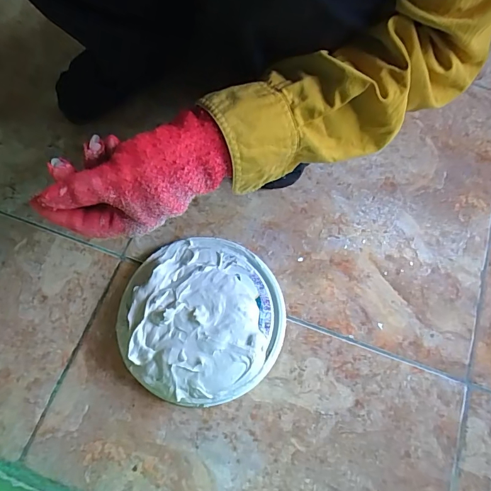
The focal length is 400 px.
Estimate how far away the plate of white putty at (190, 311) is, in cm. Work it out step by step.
Opposite edges: (116, 323), (286, 323)
Actual size ≈ 18.0 cm
Size in pixels = 286 − 116 = 170 px
Depth = focal length × actual size ÷ size in pixels = 400 × 18.0 ÷ 170 = 42.4 cm
